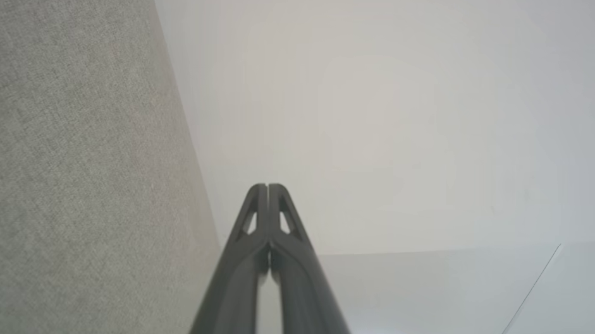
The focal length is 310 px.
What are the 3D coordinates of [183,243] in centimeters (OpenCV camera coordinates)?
(-12.8, 8.5, 34.3)

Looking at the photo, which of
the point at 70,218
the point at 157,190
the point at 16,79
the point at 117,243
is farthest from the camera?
the point at 157,190

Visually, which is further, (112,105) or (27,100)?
(112,105)

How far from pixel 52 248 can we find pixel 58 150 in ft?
0.18

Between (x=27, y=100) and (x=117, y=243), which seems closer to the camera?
(x=27, y=100)

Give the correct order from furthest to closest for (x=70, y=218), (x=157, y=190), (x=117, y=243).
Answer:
(x=157, y=190)
(x=117, y=243)
(x=70, y=218)

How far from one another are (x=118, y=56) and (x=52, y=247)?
0.15 metres

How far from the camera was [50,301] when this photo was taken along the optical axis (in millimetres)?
159

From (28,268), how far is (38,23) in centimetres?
13.0

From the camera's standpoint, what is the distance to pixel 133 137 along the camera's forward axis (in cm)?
24.2

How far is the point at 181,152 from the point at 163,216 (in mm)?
90

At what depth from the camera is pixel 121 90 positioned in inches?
8.96

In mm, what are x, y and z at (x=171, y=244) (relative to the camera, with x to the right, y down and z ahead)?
(-129, 80, 314)

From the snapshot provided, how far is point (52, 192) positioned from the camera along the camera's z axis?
160 mm

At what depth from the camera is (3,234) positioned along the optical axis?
131 mm

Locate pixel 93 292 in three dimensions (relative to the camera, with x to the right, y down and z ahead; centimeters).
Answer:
(-13.1, 8.2, 19.3)

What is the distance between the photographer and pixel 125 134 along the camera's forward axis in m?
0.23

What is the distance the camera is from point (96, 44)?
0.651 feet

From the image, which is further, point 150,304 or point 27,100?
point 150,304

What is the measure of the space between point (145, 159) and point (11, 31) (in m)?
0.14

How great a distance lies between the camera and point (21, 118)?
5.49 inches

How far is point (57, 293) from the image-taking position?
164mm
